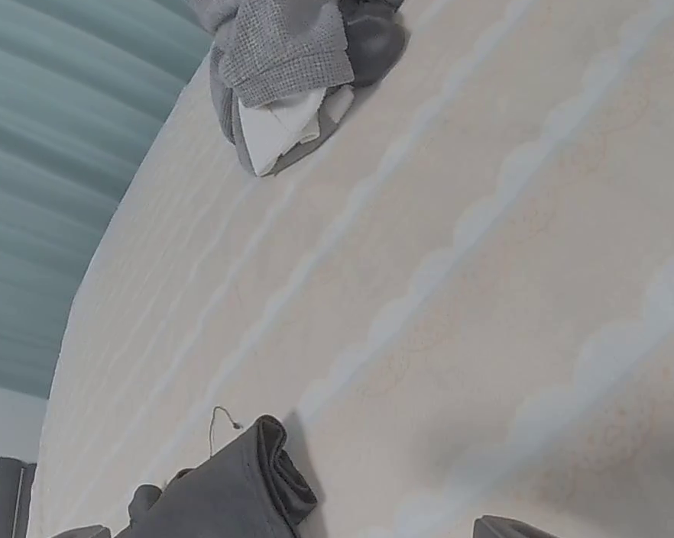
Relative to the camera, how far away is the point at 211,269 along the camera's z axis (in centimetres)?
35.2

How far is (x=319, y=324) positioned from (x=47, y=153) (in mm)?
1658

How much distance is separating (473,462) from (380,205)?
0.136m

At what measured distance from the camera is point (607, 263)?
4.68 inches

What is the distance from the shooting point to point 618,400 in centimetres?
10.0

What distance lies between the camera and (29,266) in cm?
157.0

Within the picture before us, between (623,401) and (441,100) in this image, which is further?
(441,100)

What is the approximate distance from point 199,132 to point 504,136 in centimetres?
58.4

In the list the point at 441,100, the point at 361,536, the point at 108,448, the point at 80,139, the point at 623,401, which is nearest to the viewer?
the point at 623,401

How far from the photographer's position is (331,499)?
15.7 centimetres

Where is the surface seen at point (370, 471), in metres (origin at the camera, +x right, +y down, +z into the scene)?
(0.015, 0.082, 0.150)

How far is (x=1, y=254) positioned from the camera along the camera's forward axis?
4.845 ft

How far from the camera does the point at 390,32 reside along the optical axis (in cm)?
25.1

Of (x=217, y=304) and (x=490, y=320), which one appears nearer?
(x=490, y=320)

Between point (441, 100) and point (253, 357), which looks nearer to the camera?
point (441, 100)

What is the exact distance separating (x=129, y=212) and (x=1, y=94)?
87.6 centimetres

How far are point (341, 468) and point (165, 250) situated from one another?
429mm

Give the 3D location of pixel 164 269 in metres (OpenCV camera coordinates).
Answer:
(-0.215, -0.003, 0.471)

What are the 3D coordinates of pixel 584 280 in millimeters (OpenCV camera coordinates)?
(82, 2, 123)

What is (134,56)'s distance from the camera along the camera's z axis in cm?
123.8

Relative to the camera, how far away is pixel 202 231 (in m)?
0.417

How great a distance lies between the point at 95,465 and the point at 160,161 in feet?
2.210

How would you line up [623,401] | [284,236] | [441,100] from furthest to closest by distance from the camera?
[284,236]
[441,100]
[623,401]
